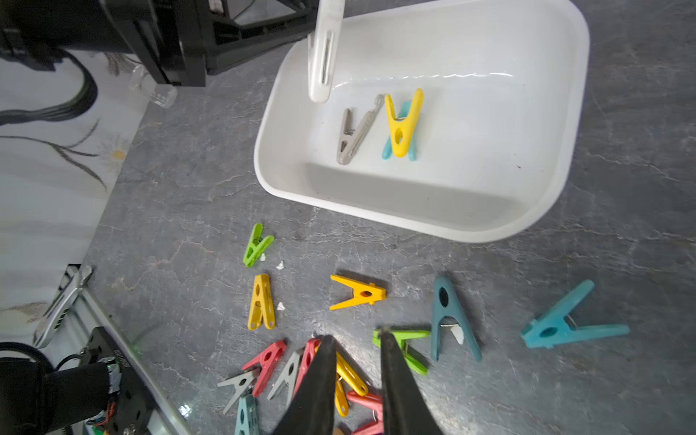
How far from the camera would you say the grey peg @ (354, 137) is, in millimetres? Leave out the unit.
255
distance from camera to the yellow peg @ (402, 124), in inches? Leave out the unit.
9
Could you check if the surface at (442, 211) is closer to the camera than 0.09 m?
No
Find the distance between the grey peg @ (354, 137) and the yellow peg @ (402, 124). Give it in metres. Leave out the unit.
0.06
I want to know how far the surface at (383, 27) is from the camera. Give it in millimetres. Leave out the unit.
215
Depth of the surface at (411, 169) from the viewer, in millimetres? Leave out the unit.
234
